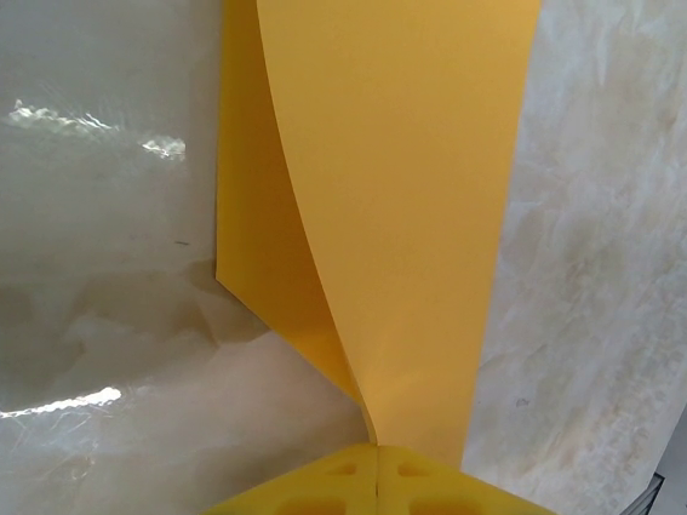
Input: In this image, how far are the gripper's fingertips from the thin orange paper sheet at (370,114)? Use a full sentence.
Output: The Euclidean distance from the gripper fingertips to the thin orange paper sheet is 74 mm.
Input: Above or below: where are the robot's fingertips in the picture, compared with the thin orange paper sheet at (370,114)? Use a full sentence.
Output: In the picture, the robot's fingertips are below the thin orange paper sheet at (370,114).
